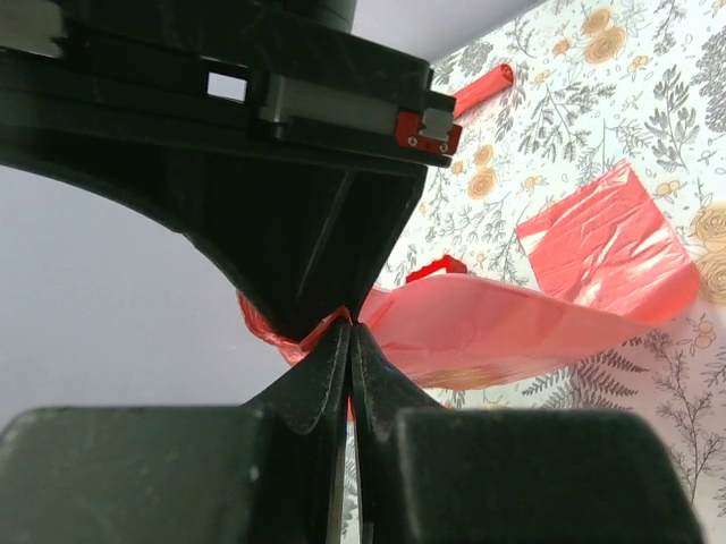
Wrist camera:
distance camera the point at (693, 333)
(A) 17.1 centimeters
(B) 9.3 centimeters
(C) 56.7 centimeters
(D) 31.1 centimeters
(D) 31.1 centimeters
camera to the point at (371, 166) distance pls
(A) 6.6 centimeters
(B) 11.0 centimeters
(B) 11.0 centimeters
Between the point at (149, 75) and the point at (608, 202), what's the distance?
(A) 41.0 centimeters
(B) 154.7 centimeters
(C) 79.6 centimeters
(A) 41.0 centimeters
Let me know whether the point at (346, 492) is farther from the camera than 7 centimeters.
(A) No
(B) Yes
(B) Yes
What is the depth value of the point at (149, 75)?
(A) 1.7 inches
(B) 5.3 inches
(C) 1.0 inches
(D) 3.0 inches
(D) 3.0 inches
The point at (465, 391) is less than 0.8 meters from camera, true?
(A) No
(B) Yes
(B) Yes
